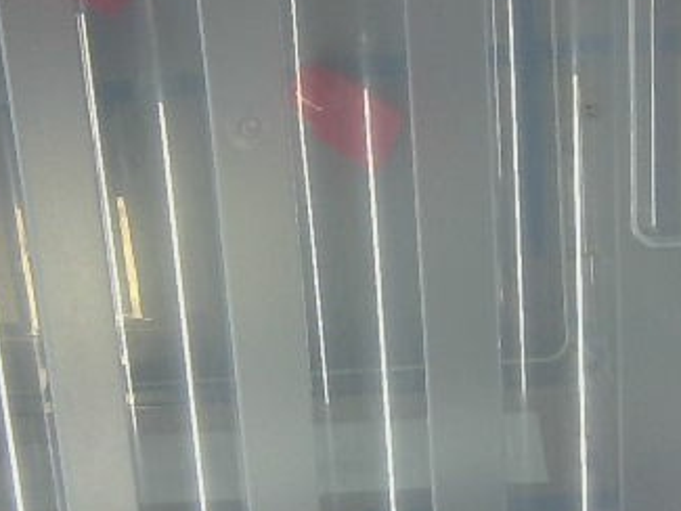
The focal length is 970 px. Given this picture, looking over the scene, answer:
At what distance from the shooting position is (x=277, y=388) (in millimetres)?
328

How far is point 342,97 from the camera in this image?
30.0 cm

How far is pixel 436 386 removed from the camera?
0.322m

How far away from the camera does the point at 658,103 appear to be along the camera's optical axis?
0.947ft

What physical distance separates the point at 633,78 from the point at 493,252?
7.0 cm

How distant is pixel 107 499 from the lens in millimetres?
346

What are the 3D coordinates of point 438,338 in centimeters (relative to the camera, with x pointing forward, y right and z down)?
(31.7, 3.2, 2.7)

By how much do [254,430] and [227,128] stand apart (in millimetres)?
101

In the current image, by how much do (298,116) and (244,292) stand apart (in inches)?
2.38

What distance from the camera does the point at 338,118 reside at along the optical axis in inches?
11.90

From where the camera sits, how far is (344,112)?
11.87 inches

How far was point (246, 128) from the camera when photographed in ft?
1.007

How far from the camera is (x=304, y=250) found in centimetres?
31.5

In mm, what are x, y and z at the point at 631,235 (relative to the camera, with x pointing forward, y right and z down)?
(300, 92, -6)

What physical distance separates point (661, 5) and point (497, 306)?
4.25 inches

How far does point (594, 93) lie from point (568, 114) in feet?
0.033

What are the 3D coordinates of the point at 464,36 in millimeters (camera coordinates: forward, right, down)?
(291, 38, -67)
